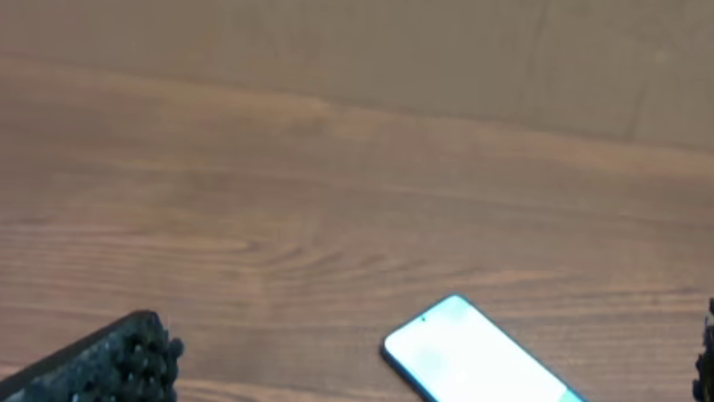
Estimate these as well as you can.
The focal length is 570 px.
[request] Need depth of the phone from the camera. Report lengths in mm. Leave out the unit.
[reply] 340
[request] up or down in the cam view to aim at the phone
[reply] down
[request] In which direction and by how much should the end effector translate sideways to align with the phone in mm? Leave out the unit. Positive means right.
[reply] 38
